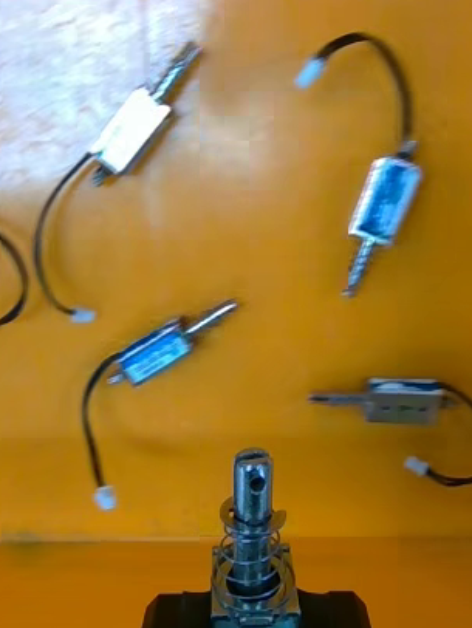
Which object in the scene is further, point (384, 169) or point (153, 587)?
point (153, 587)

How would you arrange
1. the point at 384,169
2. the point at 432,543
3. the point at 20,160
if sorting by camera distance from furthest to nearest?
the point at 432,543 > the point at 20,160 > the point at 384,169

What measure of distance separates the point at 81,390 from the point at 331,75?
0.536ft

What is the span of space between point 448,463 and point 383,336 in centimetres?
6.6

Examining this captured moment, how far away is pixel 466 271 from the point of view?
0.238m

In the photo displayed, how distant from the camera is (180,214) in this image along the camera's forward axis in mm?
240

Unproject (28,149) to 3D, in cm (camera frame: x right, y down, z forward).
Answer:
(-7.9, -6.3, 23.7)

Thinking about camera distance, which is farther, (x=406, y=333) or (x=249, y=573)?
(x=406, y=333)

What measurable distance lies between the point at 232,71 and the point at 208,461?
0.162m

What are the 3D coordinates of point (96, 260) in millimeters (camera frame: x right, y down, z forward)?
(-56, -21, 247)

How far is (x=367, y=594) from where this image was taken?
0.246 m

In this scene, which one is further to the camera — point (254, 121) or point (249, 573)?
point (254, 121)

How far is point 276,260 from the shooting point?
242mm

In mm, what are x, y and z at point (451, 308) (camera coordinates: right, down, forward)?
(87, -2, 242)

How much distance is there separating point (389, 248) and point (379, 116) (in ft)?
0.163

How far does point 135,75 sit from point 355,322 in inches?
5.00

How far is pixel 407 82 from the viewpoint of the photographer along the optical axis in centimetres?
22.0

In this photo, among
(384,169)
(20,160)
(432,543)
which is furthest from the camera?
(432,543)

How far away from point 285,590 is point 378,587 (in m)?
0.178

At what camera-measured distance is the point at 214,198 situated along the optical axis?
0.778 feet

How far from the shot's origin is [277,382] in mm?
257

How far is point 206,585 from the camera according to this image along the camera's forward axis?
0.846 ft

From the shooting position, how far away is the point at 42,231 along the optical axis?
245 mm
